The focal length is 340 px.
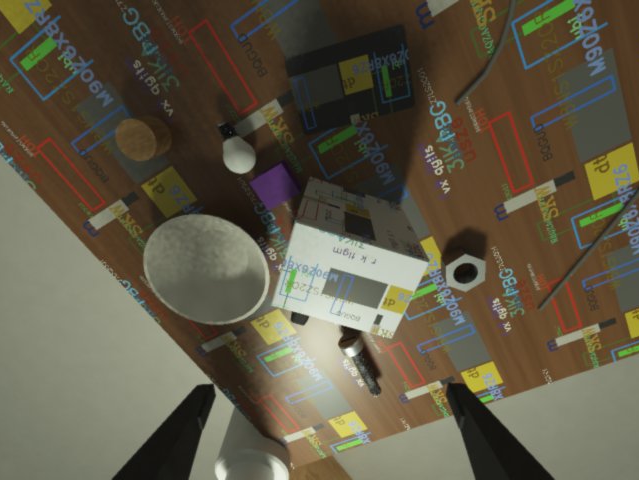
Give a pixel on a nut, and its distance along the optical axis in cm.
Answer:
[466, 276], 29.6 cm

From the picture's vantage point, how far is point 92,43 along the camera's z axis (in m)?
0.243

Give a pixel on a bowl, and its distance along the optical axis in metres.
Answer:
(206,269), 0.311 metres

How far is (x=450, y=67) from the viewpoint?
23.7 centimetres

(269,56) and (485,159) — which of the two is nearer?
(269,56)

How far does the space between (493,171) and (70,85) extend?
329mm

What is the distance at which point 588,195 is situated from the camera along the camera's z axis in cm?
26.8

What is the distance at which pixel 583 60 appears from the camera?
230 mm

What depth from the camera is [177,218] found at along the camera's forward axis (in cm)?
26.0

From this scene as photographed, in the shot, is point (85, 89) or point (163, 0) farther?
point (85, 89)

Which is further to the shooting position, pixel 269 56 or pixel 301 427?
pixel 301 427

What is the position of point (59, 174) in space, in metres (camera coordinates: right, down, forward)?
(-0.216, -0.054, 0.285)

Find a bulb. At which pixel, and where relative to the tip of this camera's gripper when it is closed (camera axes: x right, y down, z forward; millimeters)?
(236, 150), offset (-65, -121, 118)

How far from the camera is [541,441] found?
1.349 meters

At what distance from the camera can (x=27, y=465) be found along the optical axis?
1.585 m

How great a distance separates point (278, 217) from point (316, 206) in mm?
83

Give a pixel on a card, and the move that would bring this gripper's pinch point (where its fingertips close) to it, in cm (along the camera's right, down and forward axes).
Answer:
[351,80], offset (1.9, -17.1, 11.4)

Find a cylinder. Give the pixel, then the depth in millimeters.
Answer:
(143, 137), 244 millimeters

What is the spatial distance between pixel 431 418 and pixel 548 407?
1.237 meters

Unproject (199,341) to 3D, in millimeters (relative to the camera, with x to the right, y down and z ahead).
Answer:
(-124, 105, 352)

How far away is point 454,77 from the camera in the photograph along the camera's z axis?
0.239m

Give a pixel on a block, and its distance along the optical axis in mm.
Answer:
(276, 185), 262 mm

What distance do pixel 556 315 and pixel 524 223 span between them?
10.6 cm
